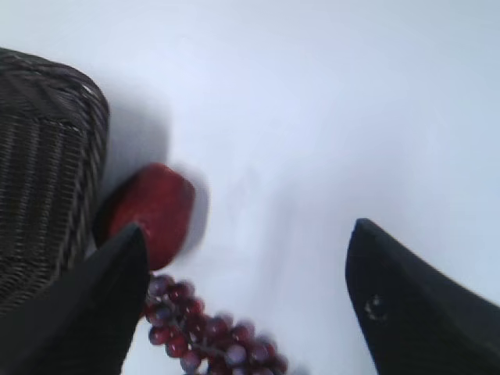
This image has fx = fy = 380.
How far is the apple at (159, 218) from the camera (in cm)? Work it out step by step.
True size ≈ 6.5 cm
Opposite edges: (110, 196), (188, 231)
Apparent size = √((188 - 110)² + (231 - 196)²) = 85 px
Distance from the camera = focal length × true size / apparent size = 380 × 6.5 / 85 = 29.1 cm
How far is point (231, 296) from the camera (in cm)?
35.0
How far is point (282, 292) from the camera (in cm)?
35.1
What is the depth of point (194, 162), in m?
0.345
